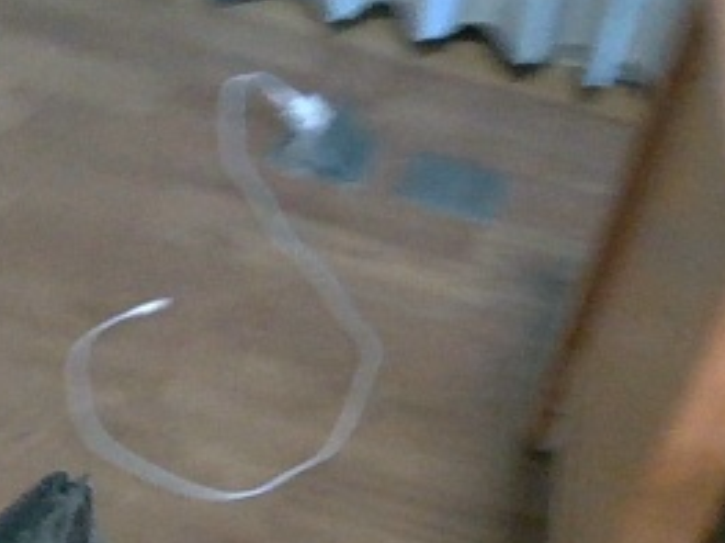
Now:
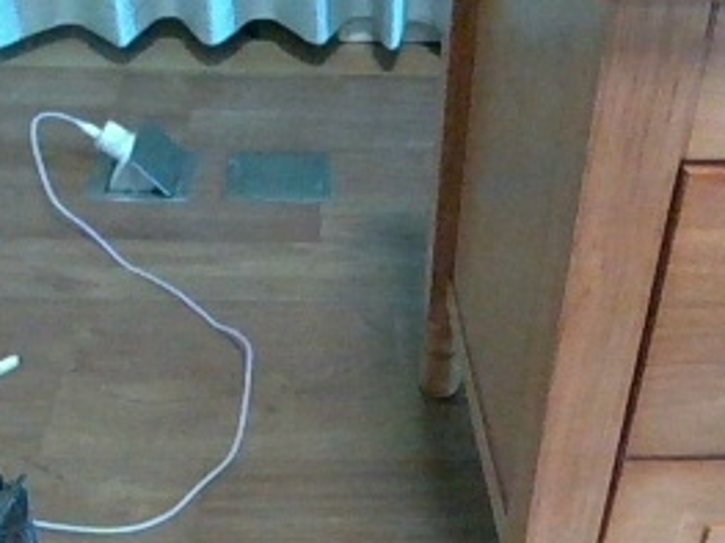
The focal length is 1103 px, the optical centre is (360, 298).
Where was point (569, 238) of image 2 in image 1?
[671, 406]
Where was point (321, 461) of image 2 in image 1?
[407, 484]
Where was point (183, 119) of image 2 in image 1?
[374, 106]
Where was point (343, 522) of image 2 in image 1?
out of view
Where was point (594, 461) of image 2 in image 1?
out of view
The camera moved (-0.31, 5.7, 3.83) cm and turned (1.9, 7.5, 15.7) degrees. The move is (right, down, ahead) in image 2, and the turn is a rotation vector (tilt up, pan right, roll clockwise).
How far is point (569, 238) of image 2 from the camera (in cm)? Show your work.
Match in image 1: (671, 406)
Lens distortion: small
Without the rotation = (671, 406) rotated by (-1.9, -7.5, -15.7) degrees = (544, 372)
Parallax in y = 372 - 238 = 134 px
Pixels from centre = 372 - 298 = 74 px
Depth = (focal length × move down - pixels from centre × move ahead) / parallax = (1103 × 5.7 - 74 × 3.83) / 134 = (6287.1 - 283.42) / 134 = 6003.68 / 134 = 44.8 cm
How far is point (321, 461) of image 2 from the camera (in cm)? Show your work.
Match in image 1: (407, 484)
Lens distortion: small
Without the rotation = (407, 484) rotated by (-1.9, -7.5, -15.7) degrees = (318, 521)
Parallax in y = 521 - 461 = 60 px
Pixels from centre = 521 - 298 = 223 px
Depth = (focal length × move down - pixels from centre × move ahead) / parallax = (1103 × 5.7 - 223 × 3.83) / 60 = (6287.1 - 854.09) / 60 = 5433.01 / 60 = 90.6 cm
